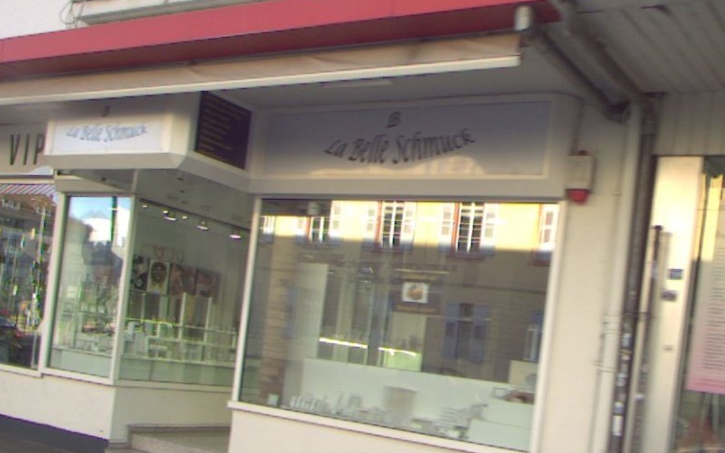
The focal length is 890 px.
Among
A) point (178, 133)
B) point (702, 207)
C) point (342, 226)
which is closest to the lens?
point (702, 207)

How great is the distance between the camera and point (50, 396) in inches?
378

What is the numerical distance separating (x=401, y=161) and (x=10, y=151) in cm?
542

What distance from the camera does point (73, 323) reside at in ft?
32.2

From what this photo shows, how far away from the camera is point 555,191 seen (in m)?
6.45

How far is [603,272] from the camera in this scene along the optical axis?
628cm

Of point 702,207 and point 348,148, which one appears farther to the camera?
point 348,148

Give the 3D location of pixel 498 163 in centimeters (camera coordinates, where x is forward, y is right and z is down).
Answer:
(670, 103, -44)

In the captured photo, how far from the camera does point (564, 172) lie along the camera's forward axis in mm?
6440

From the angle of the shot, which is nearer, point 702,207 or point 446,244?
point 702,207

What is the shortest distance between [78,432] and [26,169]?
2.88 metres

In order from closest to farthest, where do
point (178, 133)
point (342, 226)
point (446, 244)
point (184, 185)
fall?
1. point (178, 133)
2. point (184, 185)
3. point (342, 226)
4. point (446, 244)

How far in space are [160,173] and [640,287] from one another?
4.05 metres

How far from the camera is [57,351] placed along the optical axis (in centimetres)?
976

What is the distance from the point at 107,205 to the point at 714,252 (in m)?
6.71

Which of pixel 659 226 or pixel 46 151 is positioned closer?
pixel 659 226

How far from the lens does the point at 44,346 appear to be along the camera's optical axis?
9737 millimetres

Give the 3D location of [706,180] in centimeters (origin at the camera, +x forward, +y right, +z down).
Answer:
(600, 234, -30)

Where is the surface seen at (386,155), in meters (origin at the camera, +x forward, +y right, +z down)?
(7.27, 0.20, -0.53)

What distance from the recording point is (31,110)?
8212 mm

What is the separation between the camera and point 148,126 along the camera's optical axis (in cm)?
770

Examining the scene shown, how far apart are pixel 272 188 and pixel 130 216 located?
3.05 metres

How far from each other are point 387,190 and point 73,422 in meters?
4.45
